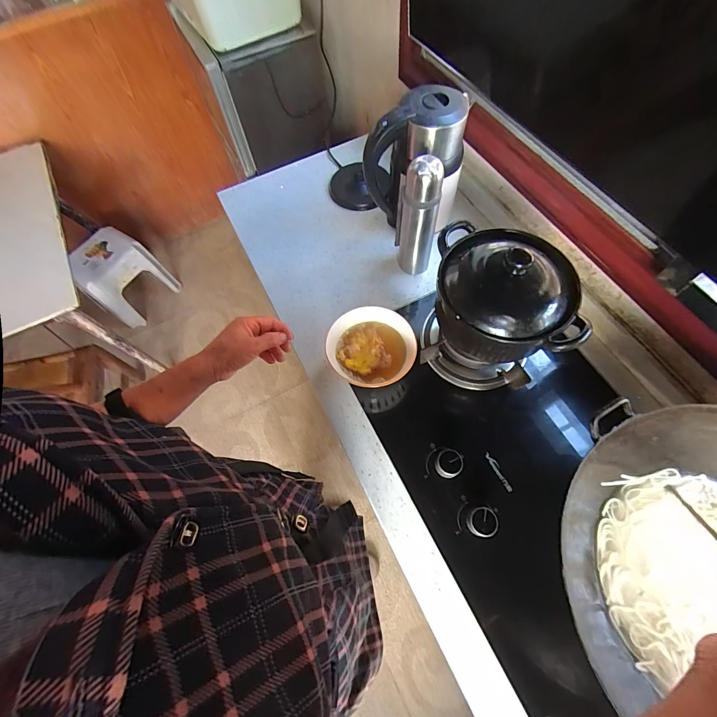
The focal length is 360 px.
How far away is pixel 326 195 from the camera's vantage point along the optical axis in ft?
2.88

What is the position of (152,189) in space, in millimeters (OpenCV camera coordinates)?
(-851, -697, 1484)

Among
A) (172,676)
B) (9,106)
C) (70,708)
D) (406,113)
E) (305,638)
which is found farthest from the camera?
(9,106)

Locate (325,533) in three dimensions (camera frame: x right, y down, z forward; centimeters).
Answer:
(-3.6, 19.2, 39.5)

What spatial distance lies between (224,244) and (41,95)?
0.73 meters

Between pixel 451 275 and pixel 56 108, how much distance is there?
1.38 m

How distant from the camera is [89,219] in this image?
139.5cm

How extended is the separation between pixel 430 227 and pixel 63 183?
1.41m

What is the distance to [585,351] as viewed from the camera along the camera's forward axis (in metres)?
0.71

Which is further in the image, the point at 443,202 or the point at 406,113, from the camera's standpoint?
the point at 443,202

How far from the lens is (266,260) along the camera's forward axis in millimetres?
798

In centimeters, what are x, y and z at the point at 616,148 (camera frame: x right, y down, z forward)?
(46.0, -37.3, 63.9)

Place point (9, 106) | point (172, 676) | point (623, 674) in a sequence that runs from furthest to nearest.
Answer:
point (9, 106) → point (623, 674) → point (172, 676)

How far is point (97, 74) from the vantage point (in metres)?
1.07

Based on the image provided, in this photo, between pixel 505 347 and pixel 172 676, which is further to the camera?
pixel 505 347

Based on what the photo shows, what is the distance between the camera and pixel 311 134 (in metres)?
1.14

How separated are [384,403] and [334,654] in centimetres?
42.6

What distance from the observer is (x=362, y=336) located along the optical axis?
25.72 inches

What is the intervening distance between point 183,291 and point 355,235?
1.10 metres

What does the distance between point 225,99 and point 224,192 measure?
271 mm

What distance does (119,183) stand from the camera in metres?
1.41

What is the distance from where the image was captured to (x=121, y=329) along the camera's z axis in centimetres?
149.8

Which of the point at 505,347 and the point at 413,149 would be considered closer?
the point at 505,347
